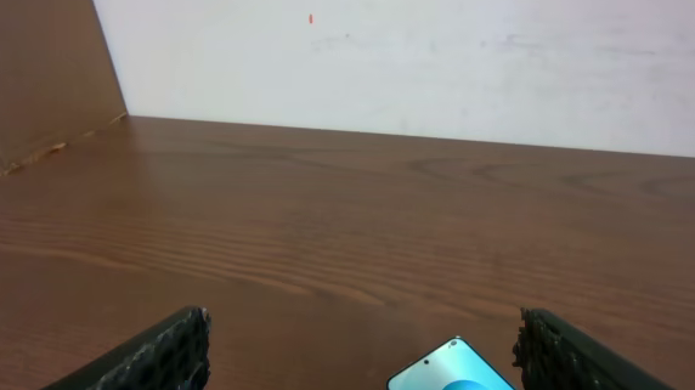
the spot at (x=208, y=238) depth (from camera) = 39.6 cm
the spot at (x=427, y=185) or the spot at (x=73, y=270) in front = The spot at (x=73, y=270)
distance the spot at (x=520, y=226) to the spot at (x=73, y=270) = 43.0 cm
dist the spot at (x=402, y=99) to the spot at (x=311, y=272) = 32.8 cm
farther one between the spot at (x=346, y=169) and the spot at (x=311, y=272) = The spot at (x=346, y=169)
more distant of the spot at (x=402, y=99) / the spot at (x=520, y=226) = The spot at (x=402, y=99)
